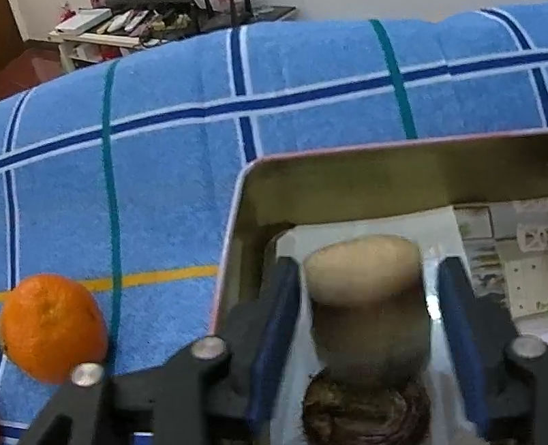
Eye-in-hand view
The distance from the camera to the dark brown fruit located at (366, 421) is 11.2 cm.
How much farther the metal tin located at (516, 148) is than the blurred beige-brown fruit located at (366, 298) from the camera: 5.5 cm.
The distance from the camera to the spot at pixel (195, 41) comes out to 22.2 cm.
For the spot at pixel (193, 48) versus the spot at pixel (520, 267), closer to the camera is the spot at pixel (520, 267).
